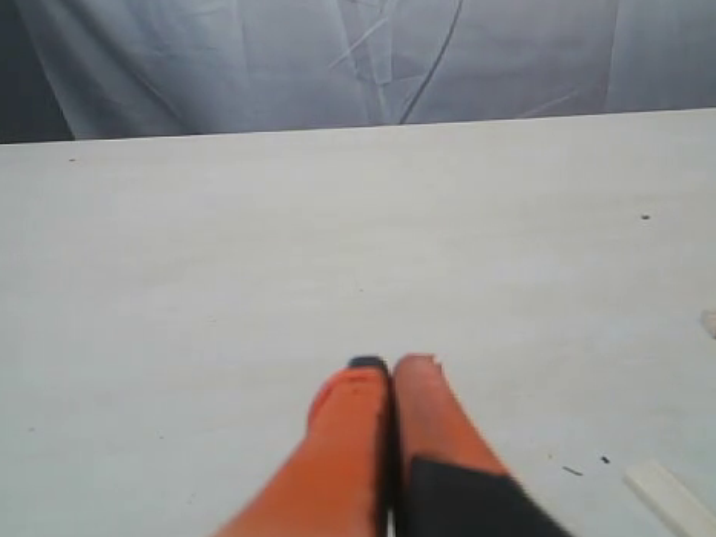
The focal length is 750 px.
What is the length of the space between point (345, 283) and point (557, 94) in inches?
18.10

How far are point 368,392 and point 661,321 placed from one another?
0.381 meters

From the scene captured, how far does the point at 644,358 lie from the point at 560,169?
23.6 centimetres

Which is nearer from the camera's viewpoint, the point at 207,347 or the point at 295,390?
the point at 295,390

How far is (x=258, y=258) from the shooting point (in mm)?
507

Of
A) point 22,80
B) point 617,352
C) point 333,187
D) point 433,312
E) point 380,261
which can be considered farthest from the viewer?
point 22,80

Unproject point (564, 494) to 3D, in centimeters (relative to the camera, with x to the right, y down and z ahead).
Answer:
(9.1, 9.9, 34.1)

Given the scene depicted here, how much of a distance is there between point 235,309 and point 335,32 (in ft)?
1.346

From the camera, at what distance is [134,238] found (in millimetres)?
530

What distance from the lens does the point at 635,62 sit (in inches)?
31.62

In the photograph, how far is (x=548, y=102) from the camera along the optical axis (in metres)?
0.828

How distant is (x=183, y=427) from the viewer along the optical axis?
38.1cm

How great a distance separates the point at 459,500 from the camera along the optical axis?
7.8 cm

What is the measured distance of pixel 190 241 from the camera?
0.525 m

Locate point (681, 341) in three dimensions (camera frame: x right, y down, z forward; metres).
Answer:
(0.182, 0.041, 0.426)

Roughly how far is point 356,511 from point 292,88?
76.0 centimetres

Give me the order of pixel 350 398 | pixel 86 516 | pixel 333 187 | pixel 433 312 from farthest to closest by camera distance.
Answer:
1. pixel 333 187
2. pixel 433 312
3. pixel 86 516
4. pixel 350 398

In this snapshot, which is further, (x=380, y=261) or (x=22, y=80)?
(x=22, y=80)

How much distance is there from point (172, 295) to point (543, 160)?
1.076ft

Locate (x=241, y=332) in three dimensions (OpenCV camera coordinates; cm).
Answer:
(-6.7, 3.6, 44.1)

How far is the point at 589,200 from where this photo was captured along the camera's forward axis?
0.565 m

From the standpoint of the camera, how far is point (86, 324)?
0.451m

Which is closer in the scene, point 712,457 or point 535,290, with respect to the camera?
point 712,457
